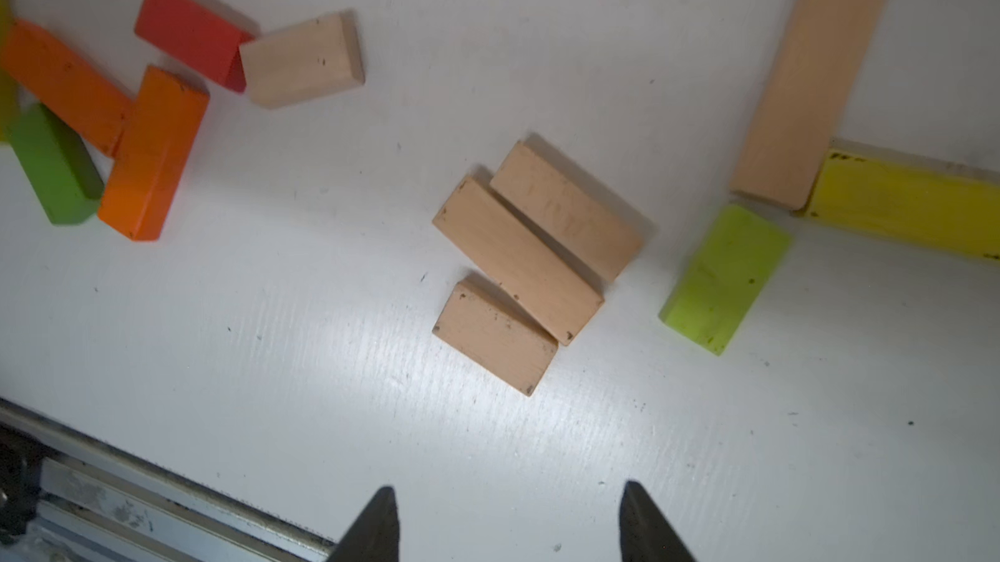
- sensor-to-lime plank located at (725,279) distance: 19.4 cm
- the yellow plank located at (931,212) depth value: 18.0 cm
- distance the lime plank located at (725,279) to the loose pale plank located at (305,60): 23.4 cm
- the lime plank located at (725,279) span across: 3.3 cm
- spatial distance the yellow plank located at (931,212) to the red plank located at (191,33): 36.7 cm
